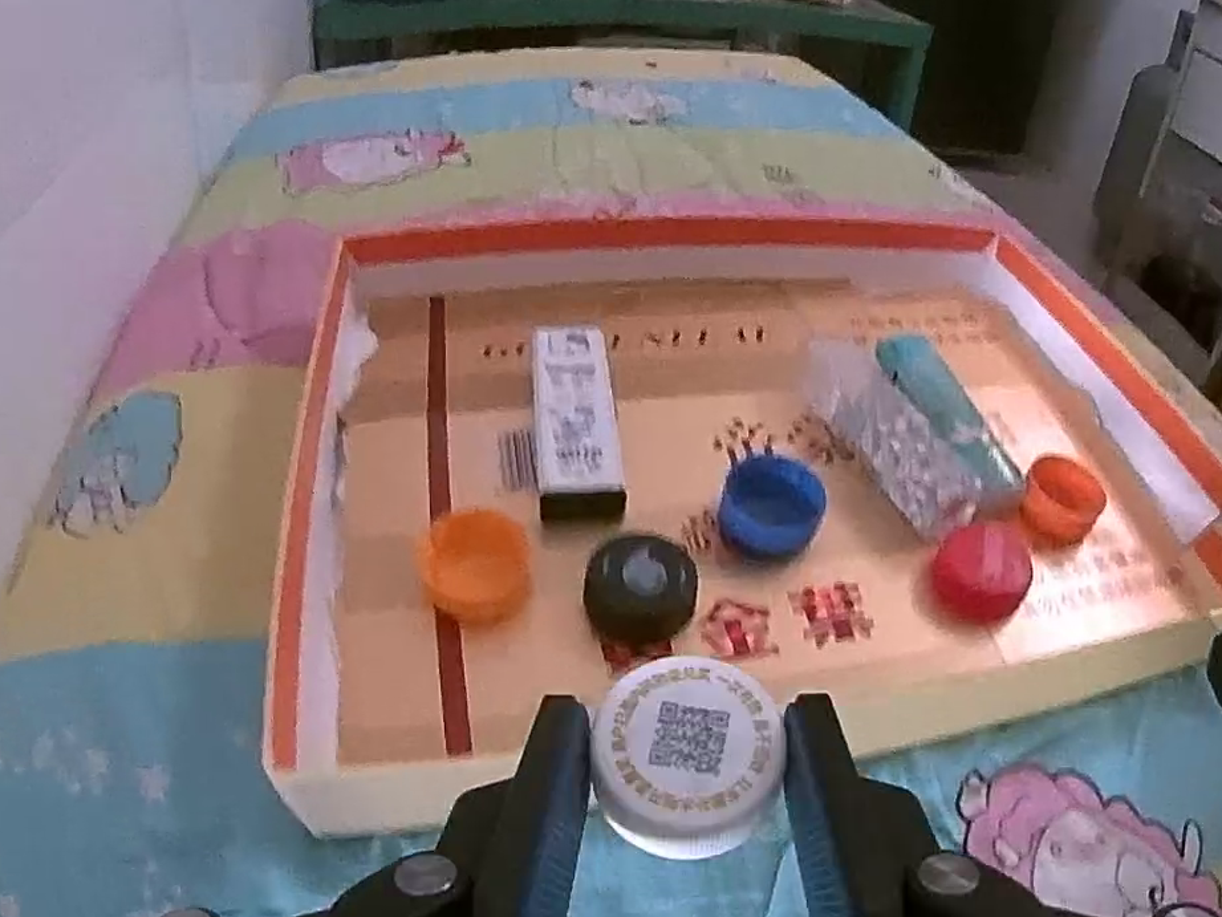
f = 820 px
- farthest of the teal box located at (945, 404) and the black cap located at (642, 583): the teal box
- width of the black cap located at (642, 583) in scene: 29 mm
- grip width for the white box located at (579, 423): 27 mm
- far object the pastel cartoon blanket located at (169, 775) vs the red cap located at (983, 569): the red cap
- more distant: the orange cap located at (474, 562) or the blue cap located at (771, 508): the blue cap
